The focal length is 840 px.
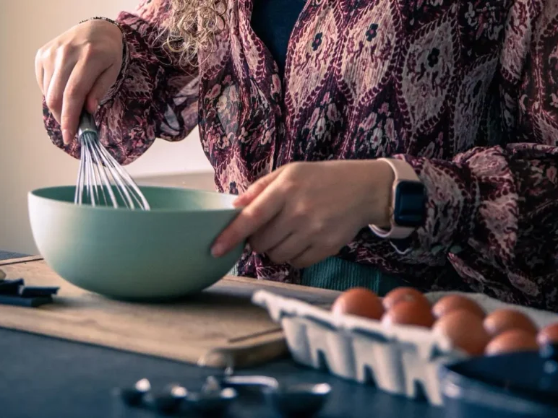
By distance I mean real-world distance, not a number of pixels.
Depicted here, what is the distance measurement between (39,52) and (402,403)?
2.20 feet

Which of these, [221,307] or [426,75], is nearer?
[221,307]

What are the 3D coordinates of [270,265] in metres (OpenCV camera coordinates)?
(-0.01, 0.07, 1.02)

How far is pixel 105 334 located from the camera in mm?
631

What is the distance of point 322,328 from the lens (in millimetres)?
561

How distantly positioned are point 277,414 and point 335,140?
1.85 feet

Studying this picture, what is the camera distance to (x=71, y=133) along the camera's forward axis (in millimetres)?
914

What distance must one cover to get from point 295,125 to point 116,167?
0.25 meters

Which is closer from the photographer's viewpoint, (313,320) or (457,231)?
(313,320)

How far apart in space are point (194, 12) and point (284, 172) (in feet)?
1.56

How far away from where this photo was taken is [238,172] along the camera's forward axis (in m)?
1.07

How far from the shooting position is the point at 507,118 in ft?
3.16

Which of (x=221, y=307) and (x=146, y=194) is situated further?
(x=146, y=194)

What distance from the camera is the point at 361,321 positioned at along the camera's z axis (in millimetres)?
518

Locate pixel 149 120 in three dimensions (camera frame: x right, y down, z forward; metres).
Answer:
(-0.19, -0.13, 1.23)

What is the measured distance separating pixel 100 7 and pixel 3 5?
0.41 meters

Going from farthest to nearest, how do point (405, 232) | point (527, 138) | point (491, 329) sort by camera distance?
point (527, 138) → point (405, 232) → point (491, 329)

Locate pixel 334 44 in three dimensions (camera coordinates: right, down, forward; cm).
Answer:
(6, -19, 98)

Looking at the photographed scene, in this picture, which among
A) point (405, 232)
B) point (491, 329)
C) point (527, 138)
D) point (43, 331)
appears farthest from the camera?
point (527, 138)

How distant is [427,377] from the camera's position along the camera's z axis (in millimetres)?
512

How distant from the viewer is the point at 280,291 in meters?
0.86

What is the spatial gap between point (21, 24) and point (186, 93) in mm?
1790

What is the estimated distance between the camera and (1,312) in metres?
0.69
